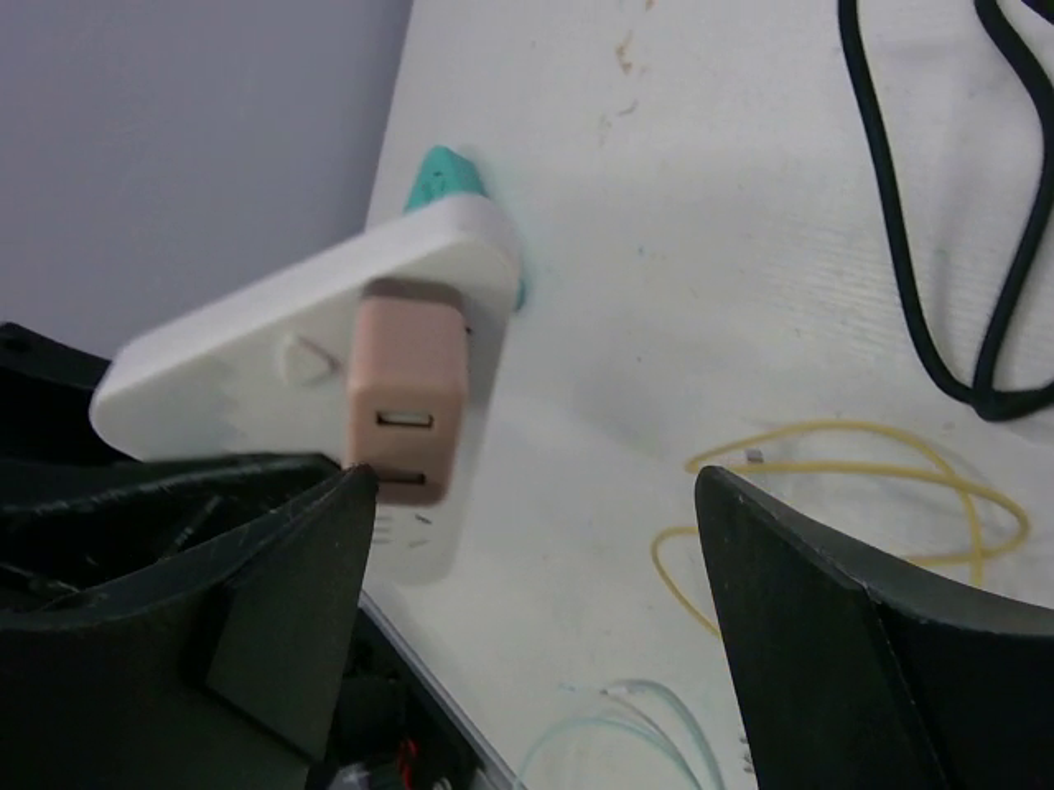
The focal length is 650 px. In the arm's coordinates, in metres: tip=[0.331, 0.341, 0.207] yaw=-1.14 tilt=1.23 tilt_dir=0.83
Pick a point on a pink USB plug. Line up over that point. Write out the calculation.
Pink USB plug: pixel (407, 377)
Spot straight below the gripper: (872, 498)
Offset right in the image ≈ -0.007 m
Offset up in the image ≈ 0.021 m
Image right, in the arm's axes = (cos(yaw), sin(yaw)) = (cos(-1.14), sin(-1.14)) = (0.418, -0.909)
Image up, in the arm's axes = (-sin(yaw), cos(yaw)) = (0.909, 0.418)
Move = offset right × image right + offset up × image up = -0.007 × (0.418, -0.909) + 0.021 × (0.909, 0.418) = (0.016, 0.015) m
Target = tip + move = (0.331, 0.341) + (0.016, 0.015) = (0.347, 0.356) m
Length of the move = √(0.016² + 0.015²) = 0.022 m
Lined up before the move (within 0.02 m)? 0.022 ≥ 0.02, so no
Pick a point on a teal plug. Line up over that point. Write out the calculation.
Teal plug: pixel (448, 173)
Spot straight below the gripper: (872, 498)
Offset right in the image ≈ -0.262 m
Offset up in the image ≈ 0.244 m
Image right, in the arm's axes = (cos(yaw), sin(yaw)) = (cos(-1.14), sin(-1.14)) = (0.418, -0.909)
Image up, in the arm's axes = (-sin(yaw), cos(yaw)) = (0.909, 0.418)
Move = offset right × image right + offset up × image up = -0.262 × (0.418, -0.909) + 0.244 × (0.909, 0.418) = (0.112, 0.340) m
Target = tip + move = (0.331, 0.341) + (0.112, 0.340) = (0.443, 0.681) m
Length of the move = √(0.112² + 0.340²) = 0.358 m
Lined up before the move (within 0.02 m)? 0.358 ≥ 0.02, so no
